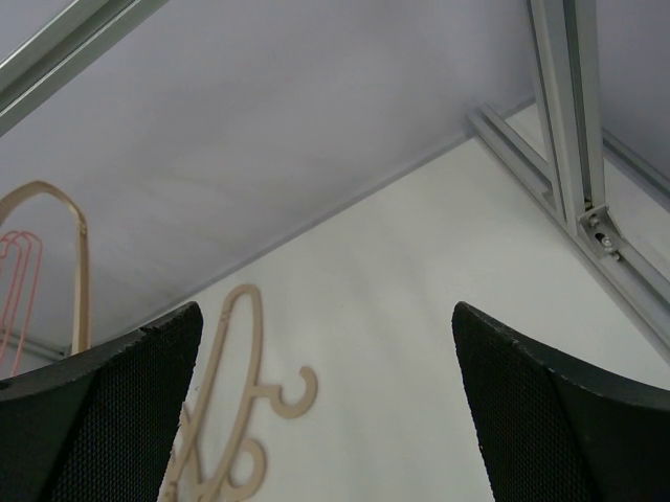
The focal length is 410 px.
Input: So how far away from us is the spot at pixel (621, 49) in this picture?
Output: 51.7 cm, roughly.
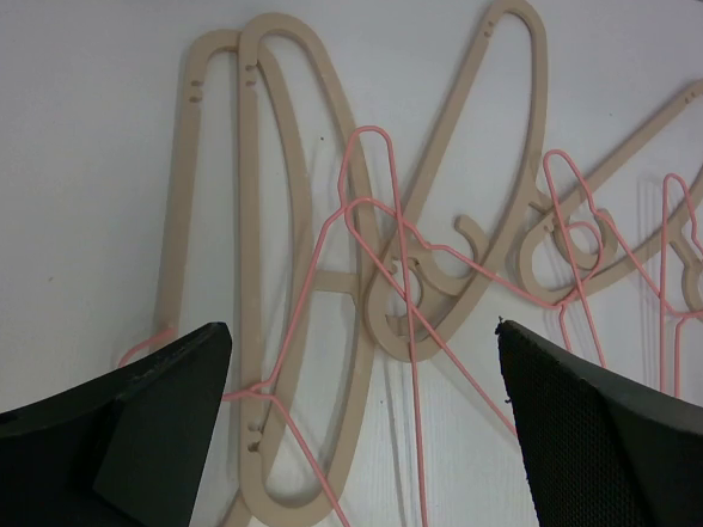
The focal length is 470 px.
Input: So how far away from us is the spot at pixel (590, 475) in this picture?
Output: 8.8 cm, roughly.
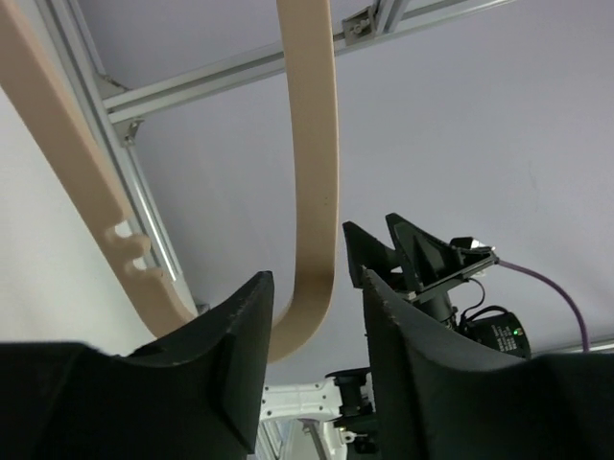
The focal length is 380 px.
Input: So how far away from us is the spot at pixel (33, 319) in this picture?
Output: 42.7 cm, roughly.
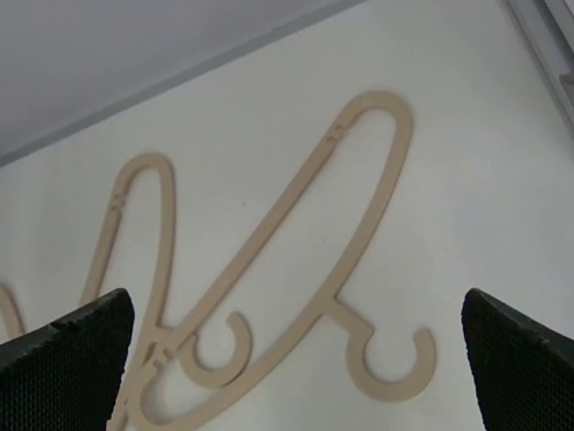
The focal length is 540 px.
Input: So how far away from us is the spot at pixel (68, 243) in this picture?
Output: 68.4 cm, roughly.
